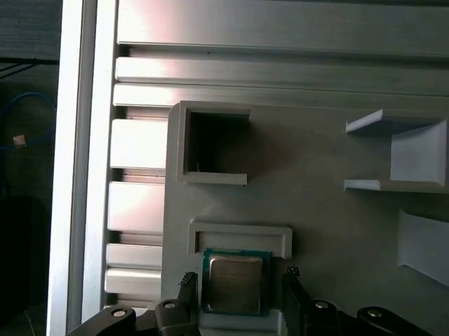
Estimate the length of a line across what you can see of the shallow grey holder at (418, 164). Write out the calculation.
Physical size ≈ 3.6 cm
Opposite edges: (396, 190), (399, 112)
Apparent size = √((399 - 396)² + (190 - 112)²) = 78 px
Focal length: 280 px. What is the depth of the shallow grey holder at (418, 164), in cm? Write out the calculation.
Depth = focal length × physical size / apparent size = 280 × 3.6 / 78 = 12.9 cm
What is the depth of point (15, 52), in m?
1.08
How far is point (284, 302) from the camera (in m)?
0.14
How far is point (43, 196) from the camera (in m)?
1.05
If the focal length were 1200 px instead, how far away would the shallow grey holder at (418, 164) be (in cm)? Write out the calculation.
Depth = focal length × physical size / apparent size = 1200 × 3.6 / 78 = 55.4 cm
